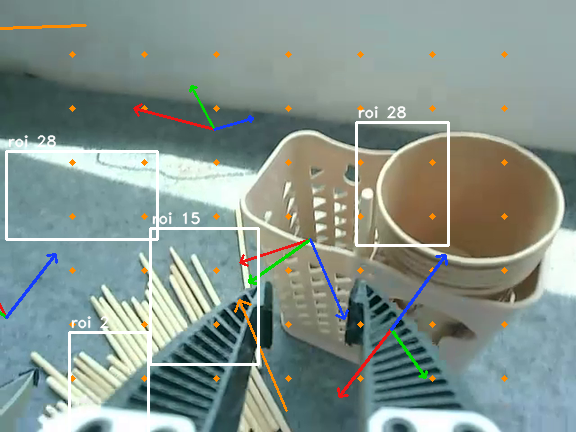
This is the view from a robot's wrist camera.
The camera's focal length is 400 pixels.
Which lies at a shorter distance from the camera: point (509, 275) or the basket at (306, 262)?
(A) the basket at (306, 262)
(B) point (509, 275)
(B)
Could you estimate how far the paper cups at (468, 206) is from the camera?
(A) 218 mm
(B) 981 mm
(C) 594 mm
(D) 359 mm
(A)
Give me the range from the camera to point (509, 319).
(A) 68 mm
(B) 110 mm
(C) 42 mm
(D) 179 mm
(D)
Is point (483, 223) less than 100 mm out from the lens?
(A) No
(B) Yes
(A)
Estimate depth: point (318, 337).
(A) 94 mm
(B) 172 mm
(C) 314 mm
(C)
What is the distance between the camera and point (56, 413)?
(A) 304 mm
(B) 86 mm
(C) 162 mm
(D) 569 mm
(A)
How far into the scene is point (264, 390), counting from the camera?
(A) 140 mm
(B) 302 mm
(B)
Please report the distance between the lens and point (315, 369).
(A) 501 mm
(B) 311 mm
(B)
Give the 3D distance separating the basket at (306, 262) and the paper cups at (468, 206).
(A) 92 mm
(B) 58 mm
(A)
